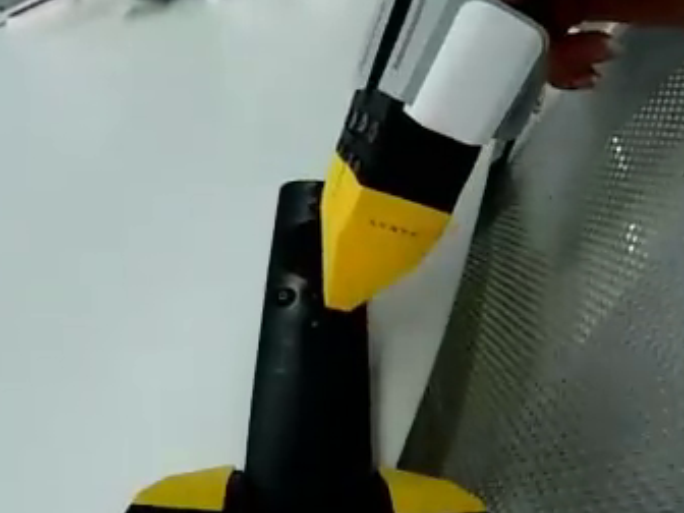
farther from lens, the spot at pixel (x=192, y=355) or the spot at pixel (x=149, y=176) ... The spot at pixel (x=149, y=176)
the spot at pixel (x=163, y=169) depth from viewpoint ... 22 centimetres
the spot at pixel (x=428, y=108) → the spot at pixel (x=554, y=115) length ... 15 centimetres
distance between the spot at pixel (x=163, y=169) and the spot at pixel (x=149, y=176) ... 1 centimetre
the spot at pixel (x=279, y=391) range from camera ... 13 centimetres
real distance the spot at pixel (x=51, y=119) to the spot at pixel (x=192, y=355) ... 26 centimetres
